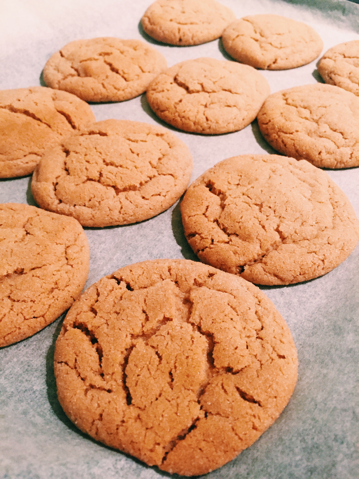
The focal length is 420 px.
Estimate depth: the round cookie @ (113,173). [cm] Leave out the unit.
18.6

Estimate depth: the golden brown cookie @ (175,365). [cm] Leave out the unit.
13.9

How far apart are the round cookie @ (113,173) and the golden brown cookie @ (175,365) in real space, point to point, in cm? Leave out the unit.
8.9

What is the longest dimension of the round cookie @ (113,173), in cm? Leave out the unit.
7.2

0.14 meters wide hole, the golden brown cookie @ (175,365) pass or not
yes

